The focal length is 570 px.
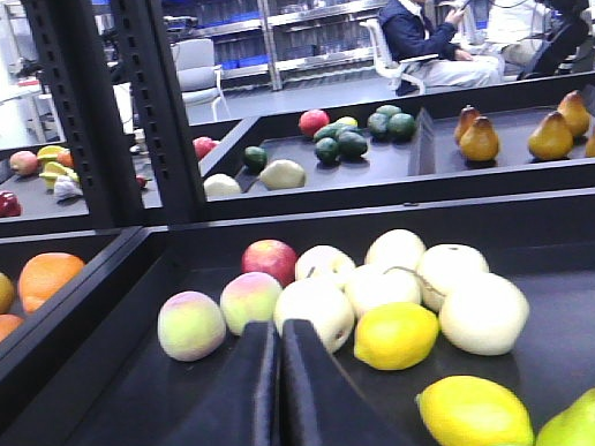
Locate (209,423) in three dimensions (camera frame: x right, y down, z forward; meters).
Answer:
(-0.012, 0.027, 0.077)

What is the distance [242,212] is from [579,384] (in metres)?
0.57

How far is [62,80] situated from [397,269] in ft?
1.86

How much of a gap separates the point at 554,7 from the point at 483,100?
101.8 cm

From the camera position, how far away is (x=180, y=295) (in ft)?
2.17

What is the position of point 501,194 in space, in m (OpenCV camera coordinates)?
(0.307, -0.044, 0.878)

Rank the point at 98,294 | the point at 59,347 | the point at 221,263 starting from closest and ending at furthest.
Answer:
1. the point at 59,347
2. the point at 98,294
3. the point at 221,263

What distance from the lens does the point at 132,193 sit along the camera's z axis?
0.95 m

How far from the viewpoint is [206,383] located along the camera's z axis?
1.988 feet

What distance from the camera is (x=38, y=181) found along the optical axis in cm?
161.1

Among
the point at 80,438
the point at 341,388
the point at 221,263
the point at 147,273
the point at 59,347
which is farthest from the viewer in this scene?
the point at 221,263

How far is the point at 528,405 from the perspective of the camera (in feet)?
1.66

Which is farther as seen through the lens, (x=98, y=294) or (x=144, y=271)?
(x=144, y=271)

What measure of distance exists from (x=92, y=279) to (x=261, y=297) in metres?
0.24

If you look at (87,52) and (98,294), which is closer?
(98,294)

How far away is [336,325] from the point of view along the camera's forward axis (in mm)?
594

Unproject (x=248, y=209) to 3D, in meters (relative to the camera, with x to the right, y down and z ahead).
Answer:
(-0.081, -0.023, 0.943)

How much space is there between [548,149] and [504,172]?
26.8 cm

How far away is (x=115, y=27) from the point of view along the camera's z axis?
78.9 cm

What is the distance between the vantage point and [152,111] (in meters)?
0.83

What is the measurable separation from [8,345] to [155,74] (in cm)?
42.1

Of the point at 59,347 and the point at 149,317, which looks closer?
the point at 59,347

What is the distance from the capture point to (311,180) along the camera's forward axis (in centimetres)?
120.7
